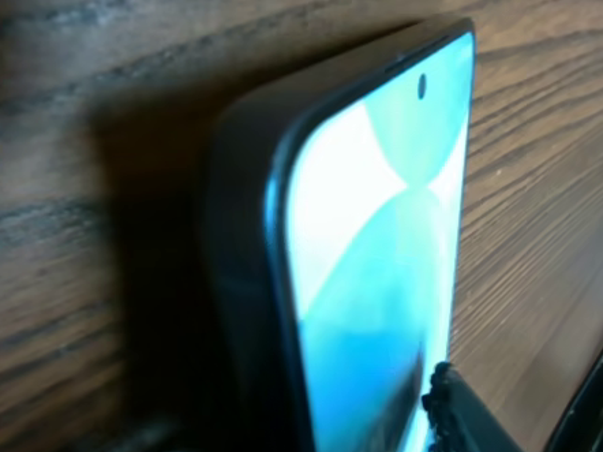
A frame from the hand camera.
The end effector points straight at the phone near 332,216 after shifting 0.2 cm to the left and 5.0 cm up.
